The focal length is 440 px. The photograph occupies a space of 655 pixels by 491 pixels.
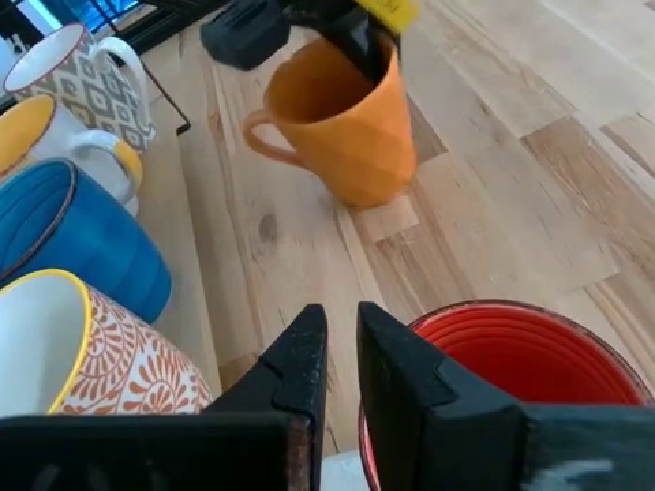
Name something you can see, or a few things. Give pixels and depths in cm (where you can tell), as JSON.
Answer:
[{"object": "smooth blue mug", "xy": [47, 253], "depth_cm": 20.8}, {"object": "red mug", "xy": [497, 375]}, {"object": "orange mug", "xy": [343, 122], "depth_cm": 25.9}]

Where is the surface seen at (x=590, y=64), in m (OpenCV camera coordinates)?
(0.193, -0.134, 0.337)

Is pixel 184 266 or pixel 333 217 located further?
pixel 333 217

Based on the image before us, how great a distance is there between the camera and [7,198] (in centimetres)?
25.4

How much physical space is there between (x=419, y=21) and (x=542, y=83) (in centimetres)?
15.7

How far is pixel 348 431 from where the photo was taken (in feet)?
0.844

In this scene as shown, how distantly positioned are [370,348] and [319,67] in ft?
0.831

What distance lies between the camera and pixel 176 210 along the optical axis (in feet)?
1.167

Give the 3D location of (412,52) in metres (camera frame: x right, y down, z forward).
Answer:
(0.079, -0.181, 0.419)

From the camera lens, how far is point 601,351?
14.0cm

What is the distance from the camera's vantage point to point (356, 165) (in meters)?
0.293

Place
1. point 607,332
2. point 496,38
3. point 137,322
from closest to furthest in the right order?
point 137,322 < point 607,332 < point 496,38

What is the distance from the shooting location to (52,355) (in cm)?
20.6

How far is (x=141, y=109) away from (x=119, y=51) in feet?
0.198

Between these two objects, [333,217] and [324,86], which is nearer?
[324,86]

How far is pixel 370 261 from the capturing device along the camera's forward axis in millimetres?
314

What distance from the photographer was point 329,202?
357 millimetres

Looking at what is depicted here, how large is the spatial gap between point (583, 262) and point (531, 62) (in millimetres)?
183
